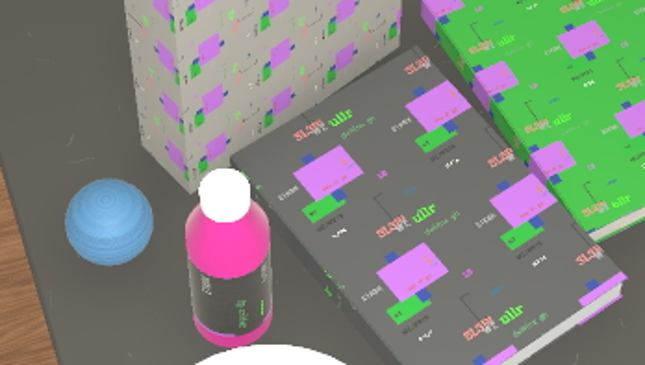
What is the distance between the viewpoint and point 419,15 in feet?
5.100

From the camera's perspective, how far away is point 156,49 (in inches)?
53.47

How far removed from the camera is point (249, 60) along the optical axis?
1.402m

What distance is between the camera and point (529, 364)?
1407mm

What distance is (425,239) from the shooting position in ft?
4.677

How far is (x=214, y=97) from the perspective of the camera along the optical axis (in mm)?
1403

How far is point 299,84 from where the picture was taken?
4.832 feet

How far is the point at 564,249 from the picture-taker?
142.2cm

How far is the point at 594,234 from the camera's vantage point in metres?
1.445
